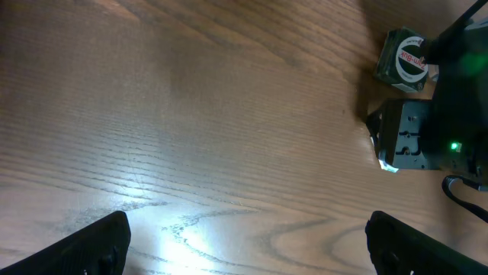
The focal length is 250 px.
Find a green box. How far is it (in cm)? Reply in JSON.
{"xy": [402, 71], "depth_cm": 30.8}
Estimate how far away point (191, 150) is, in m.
0.277
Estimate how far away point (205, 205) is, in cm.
28.9
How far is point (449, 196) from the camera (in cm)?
39.3
